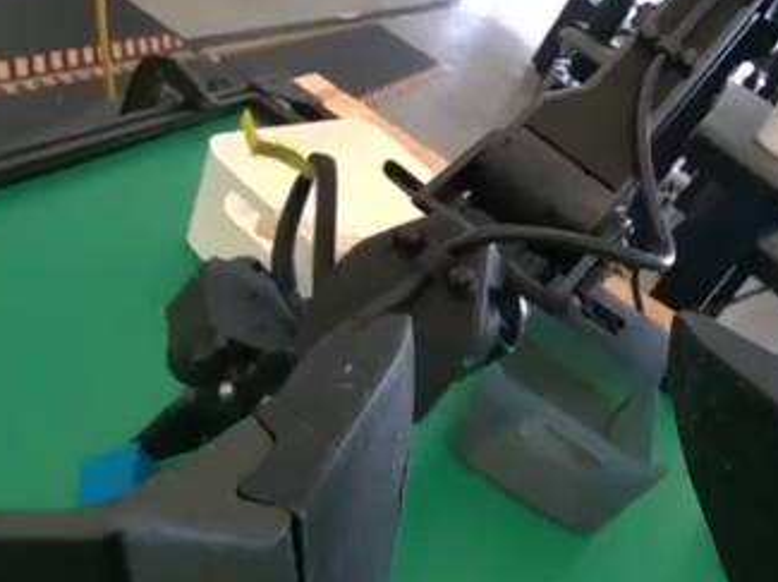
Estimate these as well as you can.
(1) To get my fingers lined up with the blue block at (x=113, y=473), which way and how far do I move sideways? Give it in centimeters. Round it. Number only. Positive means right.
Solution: -19
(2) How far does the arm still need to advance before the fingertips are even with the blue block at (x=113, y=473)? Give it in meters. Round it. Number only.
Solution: 0.22
